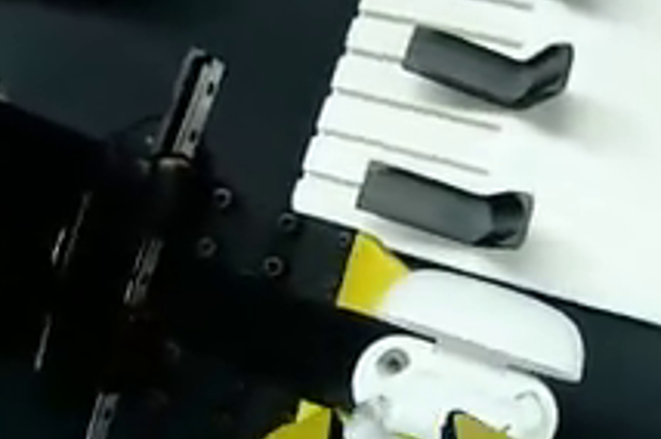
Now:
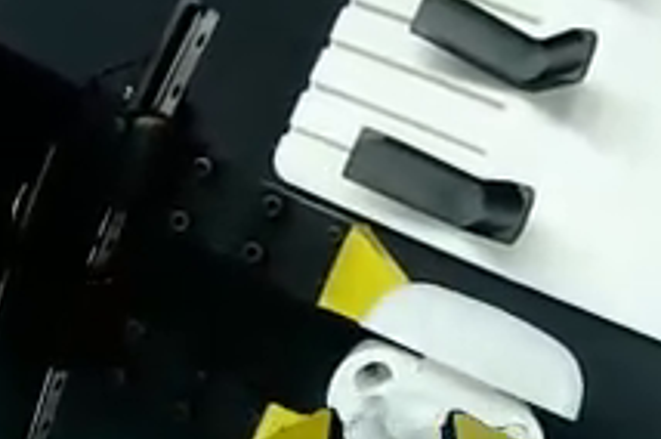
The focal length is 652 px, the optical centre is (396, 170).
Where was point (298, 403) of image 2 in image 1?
[325, 399]
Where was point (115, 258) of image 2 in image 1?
[151, 291]
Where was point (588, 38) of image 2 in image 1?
[565, 51]
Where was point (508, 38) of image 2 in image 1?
[493, 63]
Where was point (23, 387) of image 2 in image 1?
[68, 422]
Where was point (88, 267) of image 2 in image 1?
[125, 304]
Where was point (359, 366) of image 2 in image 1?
[376, 354]
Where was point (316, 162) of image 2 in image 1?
[331, 199]
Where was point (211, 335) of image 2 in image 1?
[241, 346]
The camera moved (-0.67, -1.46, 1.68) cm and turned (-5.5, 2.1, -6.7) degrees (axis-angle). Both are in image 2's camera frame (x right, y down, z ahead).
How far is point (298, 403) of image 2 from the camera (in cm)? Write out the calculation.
In image 1: (325, 399)
Lens distortion: too large to triangulate
Estimated depth ≈ 14.4 cm
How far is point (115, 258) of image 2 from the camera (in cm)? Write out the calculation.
In image 1: (151, 291)
Lens distortion: too large to triangulate
Estimated depth ≈ 15.4 cm
